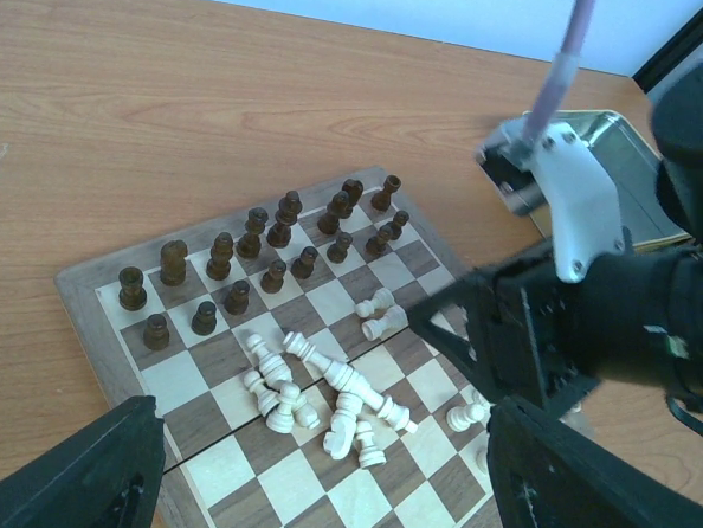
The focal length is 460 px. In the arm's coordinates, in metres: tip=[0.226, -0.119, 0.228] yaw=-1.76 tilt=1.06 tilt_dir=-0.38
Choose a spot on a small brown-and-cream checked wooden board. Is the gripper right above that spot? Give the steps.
Small brown-and-cream checked wooden board: at (242, 481)
Going straight down, the gripper lands at: (215, 515)
Error right in the image: about 0.013 m
Error up in the image: about 0.018 m
Image right, in the arm's axes = (cos(yaw), sin(yaw)) = (cos(-1.76), sin(-1.76)) = (-0.188, -0.982)
Image up, in the arm's axes = (-sin(yaw), cos(yaw)) = (0.982, -0.188)
Move = error right * image right + error up * image up = 0.013 * (-0.188, -0.982) + 0.018 * (0.982, -0.188) = (0.015, -0.016) m
New position = tip + move = (0.226, -0.119) + (0.015, -0.016) = (0.241, -0.135) m
Distance to move = sqrt(0.015^2 + (-0.016)^2) = 0.022 m
Lined up (within 0.02 m)? 0.022 >= 0.02, so no
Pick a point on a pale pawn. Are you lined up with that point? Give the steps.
Pale pawn: at (384, 298)
Going straight down, the gripper lands at: (215, 515)
Error right in the image: about 0.105 m
Error up in the image: about 0.144 m
Image right, in the arm's axes = (cos(yaw), sin(yaw)) = (cos(-1.76), sin(-1.76)) = (-0.188, -0.982)
Image up, in the arm's axes = (-sin(yaw), cos(yaw)) = (0.982, -0.188)
Move = error right * image right + error up * image up = 0.105 * (-0.188, -0.982) + 0.144 * (0.982, -0.188) = (0.122, -0.130) m
New position = tip + move = (0.226, -0.119) + (0.122, -0.130) = (0.348, -0.249) m
Distance to move = sqrt(0.122^2 + (-0.130)^2) = 0.178 m
Lined up (within 0.02 m)? 0.178 >= 0.02, so no
